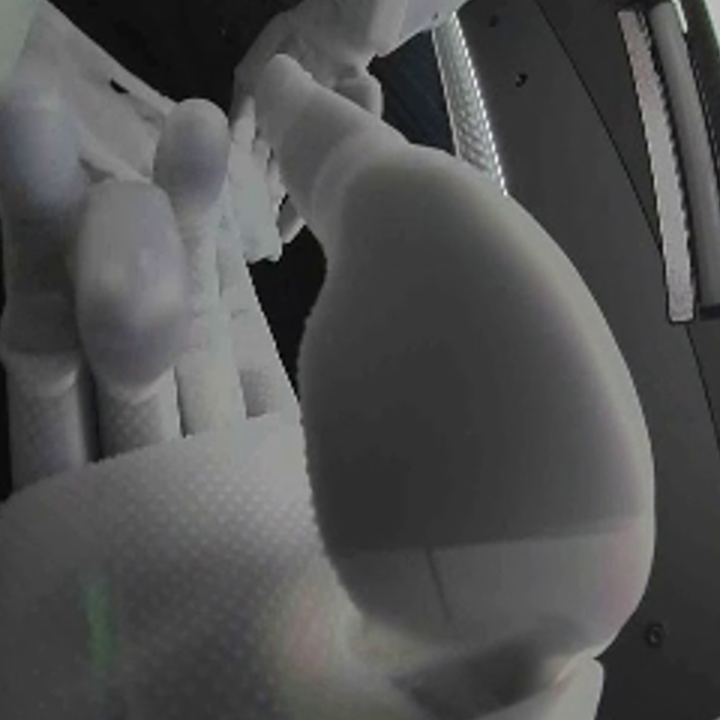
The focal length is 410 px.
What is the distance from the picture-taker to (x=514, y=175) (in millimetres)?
1695

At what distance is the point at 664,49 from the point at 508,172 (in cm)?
139.0

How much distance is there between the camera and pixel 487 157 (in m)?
1.796

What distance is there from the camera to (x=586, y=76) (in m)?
1.463

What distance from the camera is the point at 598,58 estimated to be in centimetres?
142.2

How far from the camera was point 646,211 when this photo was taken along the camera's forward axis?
1.231 metres

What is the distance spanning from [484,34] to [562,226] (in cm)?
120.8

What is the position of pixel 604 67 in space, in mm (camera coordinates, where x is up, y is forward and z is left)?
(947, 1397, -1117)

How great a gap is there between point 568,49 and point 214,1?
1.634m

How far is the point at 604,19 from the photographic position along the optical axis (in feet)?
4.597

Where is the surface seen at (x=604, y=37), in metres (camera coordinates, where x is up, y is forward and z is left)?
(1.084, 1.401, -1.164)

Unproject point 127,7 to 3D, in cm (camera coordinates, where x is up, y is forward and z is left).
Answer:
(60.6, 64.3, 51.9)

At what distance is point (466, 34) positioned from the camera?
209.4 centimetres

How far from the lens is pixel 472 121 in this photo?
191.6cm

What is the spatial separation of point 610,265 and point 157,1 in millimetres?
1592

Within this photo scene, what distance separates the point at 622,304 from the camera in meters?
1.265

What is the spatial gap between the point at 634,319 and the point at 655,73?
98.7 centimetres
